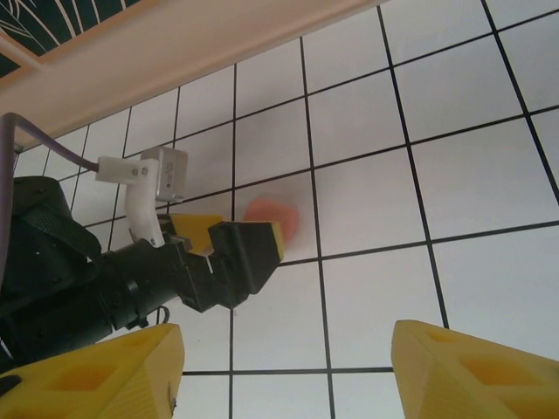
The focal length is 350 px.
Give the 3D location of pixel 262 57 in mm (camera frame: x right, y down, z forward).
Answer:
(-23, -212, 467)

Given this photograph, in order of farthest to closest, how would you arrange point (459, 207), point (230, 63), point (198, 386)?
point (230, 63) → point (198, 386) → point (459, 207)

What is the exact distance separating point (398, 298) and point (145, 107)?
46.9cm

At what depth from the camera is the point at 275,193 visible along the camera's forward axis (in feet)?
1.26

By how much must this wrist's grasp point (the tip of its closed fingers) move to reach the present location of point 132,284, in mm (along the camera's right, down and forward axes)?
(-106, 16, 151)

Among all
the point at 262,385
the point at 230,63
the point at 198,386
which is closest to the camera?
the point at 262,385

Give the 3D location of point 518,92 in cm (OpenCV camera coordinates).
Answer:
(21.6, -10.9, 30.8)

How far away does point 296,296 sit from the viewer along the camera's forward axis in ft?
1.09

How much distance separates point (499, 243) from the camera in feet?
0.90

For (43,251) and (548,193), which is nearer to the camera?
(43,251)

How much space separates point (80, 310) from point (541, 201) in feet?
1.14

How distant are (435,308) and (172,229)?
22.9 centimetres

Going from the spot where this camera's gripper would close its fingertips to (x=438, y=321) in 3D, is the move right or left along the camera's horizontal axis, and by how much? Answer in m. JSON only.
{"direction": "right", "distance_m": 0.125}

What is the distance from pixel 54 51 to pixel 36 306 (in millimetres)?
461

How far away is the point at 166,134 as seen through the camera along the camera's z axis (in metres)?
0.50

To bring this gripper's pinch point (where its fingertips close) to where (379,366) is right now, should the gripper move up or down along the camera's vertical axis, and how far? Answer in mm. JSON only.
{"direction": "down", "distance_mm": 91}

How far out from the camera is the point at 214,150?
1.467 ft

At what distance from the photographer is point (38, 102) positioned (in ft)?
1.98

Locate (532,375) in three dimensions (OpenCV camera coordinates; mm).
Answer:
(46, 30, 62)

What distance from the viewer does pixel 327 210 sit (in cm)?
34.9

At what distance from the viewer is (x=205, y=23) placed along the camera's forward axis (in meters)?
0.47

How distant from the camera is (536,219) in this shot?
0.27 meters

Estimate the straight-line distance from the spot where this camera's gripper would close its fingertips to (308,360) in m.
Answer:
0.24

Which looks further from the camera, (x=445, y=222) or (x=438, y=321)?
(x=445, y=222)

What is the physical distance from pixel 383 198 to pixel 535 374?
0.905ft

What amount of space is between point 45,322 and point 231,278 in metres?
0.12
